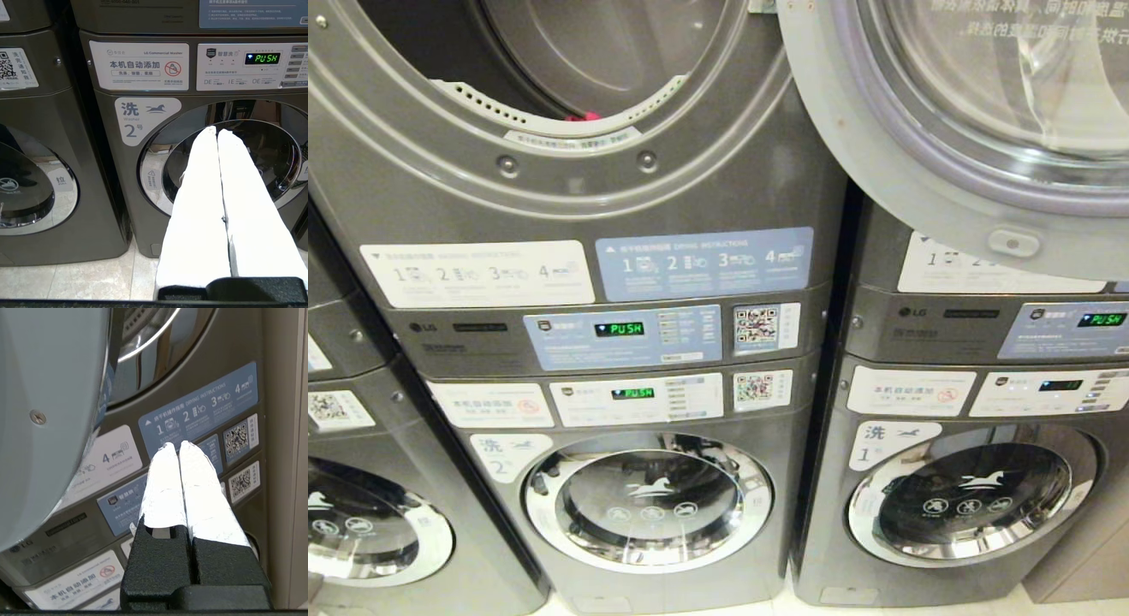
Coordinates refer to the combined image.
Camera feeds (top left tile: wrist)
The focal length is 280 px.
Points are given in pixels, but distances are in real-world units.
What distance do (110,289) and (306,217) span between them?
2.828ft

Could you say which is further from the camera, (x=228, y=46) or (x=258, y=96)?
(x=258, y=96)

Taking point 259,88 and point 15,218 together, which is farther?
point 15,218

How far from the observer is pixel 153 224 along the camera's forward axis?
1.021 metres

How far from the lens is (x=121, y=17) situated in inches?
19.78

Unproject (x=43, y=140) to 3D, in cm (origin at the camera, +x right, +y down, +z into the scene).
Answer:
(-27.2, -3.4, 74.2)

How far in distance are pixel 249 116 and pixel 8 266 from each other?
1.205 m

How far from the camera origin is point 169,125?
68.1 centimetres

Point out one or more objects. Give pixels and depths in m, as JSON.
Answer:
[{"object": "tiled floor", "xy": [45, 281], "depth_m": 1.228}]

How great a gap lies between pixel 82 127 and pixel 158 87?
248mm

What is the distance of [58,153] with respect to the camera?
0.775 meters

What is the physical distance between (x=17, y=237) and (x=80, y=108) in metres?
0.637

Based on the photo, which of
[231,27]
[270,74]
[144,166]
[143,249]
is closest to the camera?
[231,27]

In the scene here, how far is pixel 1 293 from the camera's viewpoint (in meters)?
1.203

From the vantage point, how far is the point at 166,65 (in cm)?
56.4

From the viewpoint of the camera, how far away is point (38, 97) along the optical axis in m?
0.647

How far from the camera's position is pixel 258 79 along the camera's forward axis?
569 millimetres

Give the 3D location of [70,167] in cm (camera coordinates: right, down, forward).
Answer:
(-23.0, 3.9, 82.0)
